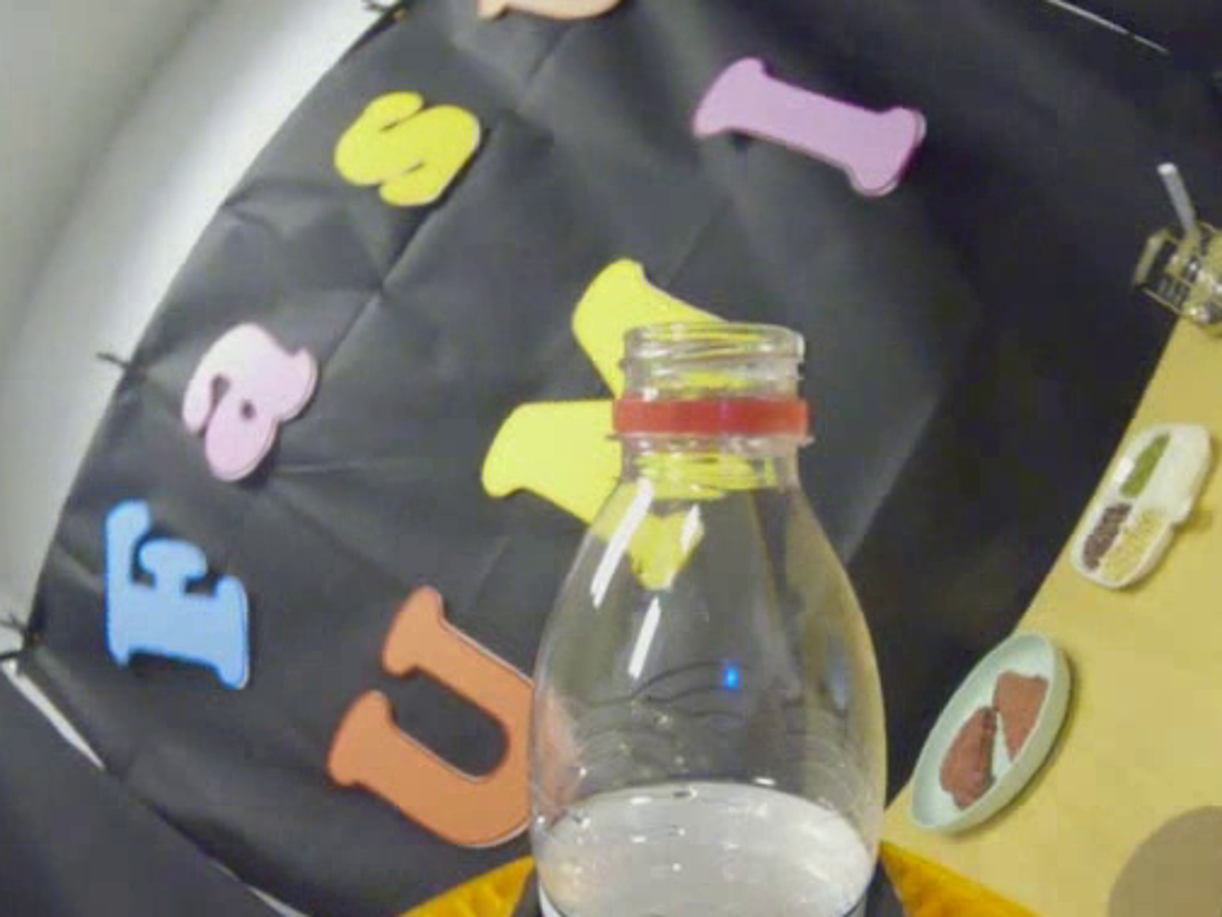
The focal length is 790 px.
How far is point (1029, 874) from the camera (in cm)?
43.6
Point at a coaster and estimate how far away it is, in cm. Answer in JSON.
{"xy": [1182, 881], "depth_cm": 30.2}
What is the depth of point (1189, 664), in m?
0.425
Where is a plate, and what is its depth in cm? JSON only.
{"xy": [944, 814], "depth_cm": 56.8}
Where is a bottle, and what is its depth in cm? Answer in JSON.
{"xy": [707, 712], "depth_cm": 10.4}
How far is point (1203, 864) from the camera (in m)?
0.297
